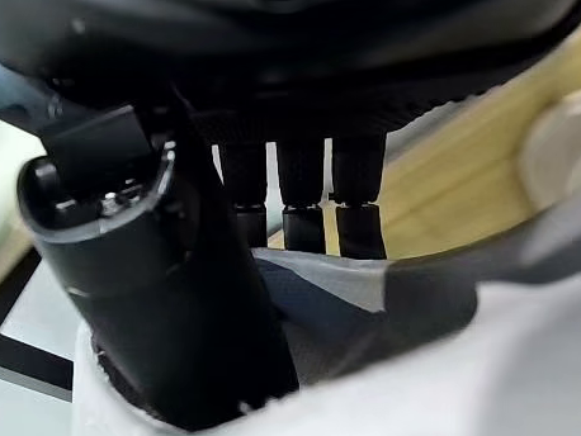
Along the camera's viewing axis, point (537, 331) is 2.6 in out.
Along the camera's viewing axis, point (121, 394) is 2.8 in out.
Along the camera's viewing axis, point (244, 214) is 5.6 in out.
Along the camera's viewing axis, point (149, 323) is 2.3 in out.
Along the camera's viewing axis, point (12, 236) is 8.3 in out.
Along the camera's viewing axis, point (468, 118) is 15.5 in out.
